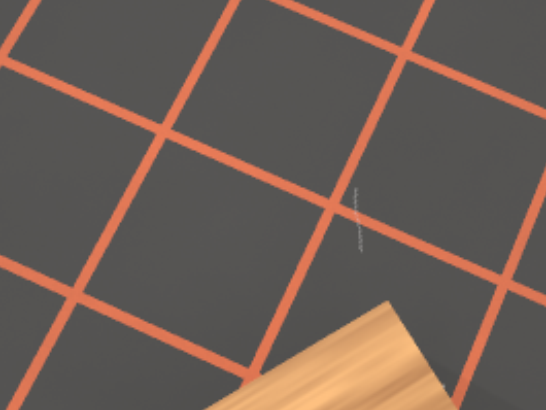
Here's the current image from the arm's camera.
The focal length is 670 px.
**Measured from the camera, is pixel <308, 361> farther than pixel <5, 15>? True or false?**
False.

**What's the camera's distance to pixel <64, 371>, in cm? Leave out the unit.**
15.1

**Looking at this photo, what's the depth of pixel <384, 388>, in cm? Leave out the unit.**
12.0

